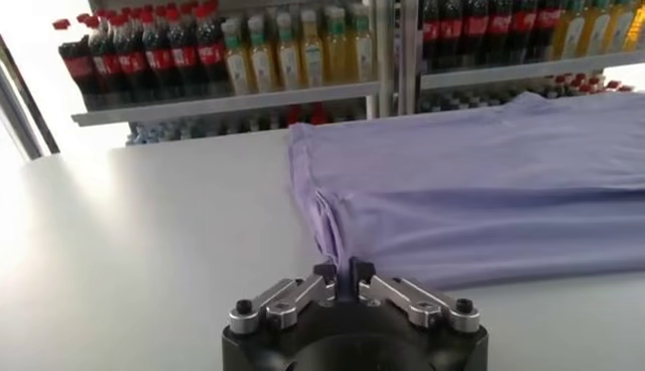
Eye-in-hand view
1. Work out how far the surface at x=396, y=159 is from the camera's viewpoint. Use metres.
0.38 metres
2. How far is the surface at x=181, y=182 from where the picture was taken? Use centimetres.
37 centimetres
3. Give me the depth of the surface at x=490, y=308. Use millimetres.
203 millimetres
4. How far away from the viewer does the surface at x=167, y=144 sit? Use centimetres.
47 centimetres
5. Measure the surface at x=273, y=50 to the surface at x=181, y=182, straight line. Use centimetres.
69 centimetres
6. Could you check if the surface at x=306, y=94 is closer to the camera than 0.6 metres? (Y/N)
N
